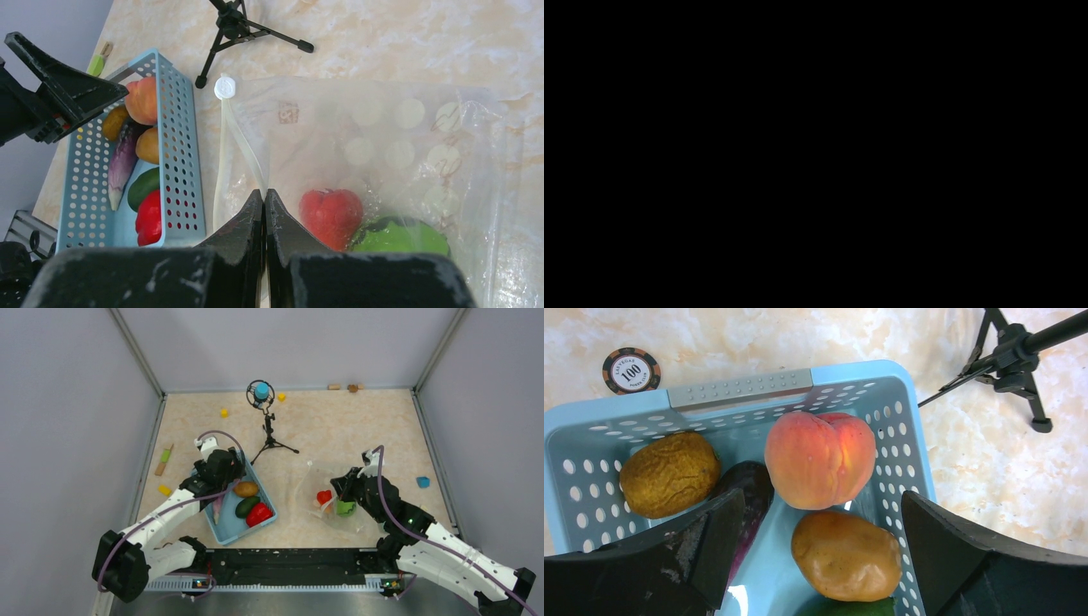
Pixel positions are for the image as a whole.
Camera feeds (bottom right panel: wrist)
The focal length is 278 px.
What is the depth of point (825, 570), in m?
0.193
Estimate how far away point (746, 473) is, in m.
0.202
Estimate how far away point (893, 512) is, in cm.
22.7
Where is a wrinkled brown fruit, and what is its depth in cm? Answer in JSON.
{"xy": [668, 474], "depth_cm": 18.1}
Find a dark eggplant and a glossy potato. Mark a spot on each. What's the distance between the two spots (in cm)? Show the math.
Dark eggplant: pixel (752, 491), depth ≈ 19.9 cm
Glossy potato: pixel (845, 561), depth ≈ 19.1 cm
Gap across the image ≈ 8.2 cm
Depth gap = 19.9 - 19.1 = 0.8 cm
Distance = sqrt(gap across the image^2 + depth gap^2) = sqrt(8.2^2 + 0.8^2) = 8.2 cm
